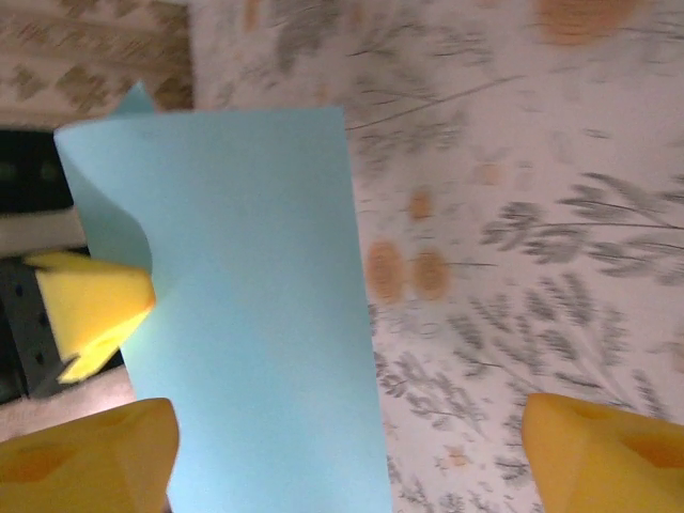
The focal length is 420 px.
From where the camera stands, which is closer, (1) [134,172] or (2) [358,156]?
(1) [134,172]

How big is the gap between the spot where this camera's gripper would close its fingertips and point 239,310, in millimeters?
74

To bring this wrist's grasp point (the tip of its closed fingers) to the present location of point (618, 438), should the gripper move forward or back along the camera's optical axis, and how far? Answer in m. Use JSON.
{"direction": "back", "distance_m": 0.025}

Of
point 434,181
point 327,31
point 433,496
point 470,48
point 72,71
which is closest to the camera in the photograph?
point 470,48

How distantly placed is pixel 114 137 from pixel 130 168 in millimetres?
14

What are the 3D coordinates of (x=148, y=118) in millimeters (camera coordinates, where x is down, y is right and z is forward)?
(-51, -72, 152)

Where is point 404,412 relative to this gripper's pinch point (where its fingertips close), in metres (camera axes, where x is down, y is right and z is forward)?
(0.061, 0.036, 0.165)

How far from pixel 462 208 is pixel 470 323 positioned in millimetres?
56

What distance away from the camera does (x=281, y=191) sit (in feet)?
0.458

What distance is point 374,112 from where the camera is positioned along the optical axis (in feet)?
0.841

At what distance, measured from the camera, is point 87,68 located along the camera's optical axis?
64.7 centimetres

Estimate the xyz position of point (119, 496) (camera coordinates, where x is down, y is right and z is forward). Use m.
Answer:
(0.042, -0.039, 0.071)

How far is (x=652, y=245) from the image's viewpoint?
0.134m

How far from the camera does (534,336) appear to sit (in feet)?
0.571

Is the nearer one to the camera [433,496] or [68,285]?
[68,285]

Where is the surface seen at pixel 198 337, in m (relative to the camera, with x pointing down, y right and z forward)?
(0.031, -0.056, 0.159)

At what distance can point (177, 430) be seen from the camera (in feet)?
0.314

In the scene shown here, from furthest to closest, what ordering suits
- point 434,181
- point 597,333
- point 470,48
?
point 434,181
point 470,48
point 597,333

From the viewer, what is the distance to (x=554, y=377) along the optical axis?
168 mm

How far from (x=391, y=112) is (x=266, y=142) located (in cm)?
12.6

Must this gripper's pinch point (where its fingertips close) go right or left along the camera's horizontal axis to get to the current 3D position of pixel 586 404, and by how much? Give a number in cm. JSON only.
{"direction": "right", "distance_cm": 4.7}

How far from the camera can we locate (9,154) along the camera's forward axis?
189 mm

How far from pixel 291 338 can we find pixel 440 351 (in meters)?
0.103

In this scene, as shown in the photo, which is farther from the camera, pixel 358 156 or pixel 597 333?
pixel 358 156

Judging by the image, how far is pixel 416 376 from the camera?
245mm

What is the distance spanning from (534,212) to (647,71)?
0.059 meters

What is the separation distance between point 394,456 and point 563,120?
0.221 metres
